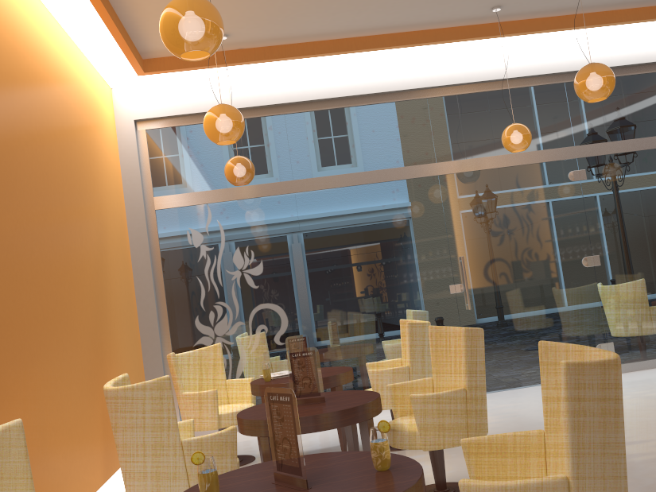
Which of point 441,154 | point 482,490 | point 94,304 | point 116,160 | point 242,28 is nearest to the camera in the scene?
point 482,490

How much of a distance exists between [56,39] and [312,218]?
10.6 feet

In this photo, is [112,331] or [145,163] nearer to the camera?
[112,331]

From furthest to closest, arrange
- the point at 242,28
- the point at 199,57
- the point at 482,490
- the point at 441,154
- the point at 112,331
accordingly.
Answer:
the point at 441,154 > the point at 242,28 > the point at 112,331 > the point at 199,57 > the point at 482,490

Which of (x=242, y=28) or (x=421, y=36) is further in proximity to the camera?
(x=421, y=36)

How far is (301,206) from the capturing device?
786cm

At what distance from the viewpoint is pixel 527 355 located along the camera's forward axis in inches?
310

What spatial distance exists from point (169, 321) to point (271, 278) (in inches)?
46.9

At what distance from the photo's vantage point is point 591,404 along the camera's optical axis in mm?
2115

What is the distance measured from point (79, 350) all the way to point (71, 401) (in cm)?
48

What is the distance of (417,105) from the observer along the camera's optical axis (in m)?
8.04

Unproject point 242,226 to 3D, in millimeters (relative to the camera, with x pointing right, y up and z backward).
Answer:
(-947, 219, -7799)

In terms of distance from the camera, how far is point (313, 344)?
25.4ft

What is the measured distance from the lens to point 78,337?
5.33 metres

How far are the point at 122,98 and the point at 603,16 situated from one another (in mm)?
5359

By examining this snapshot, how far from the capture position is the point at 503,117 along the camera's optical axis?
318 inches

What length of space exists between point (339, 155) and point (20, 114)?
12.8 feet

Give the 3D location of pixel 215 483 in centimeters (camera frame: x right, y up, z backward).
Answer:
(-37, -79, -234)

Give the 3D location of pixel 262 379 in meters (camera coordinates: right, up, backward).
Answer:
(-0.56, -1.14, -6.05)

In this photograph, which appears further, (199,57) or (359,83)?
(359,83)

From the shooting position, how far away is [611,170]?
26.6 feet

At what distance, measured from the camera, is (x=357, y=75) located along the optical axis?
7.93 metres

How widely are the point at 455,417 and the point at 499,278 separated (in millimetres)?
4120
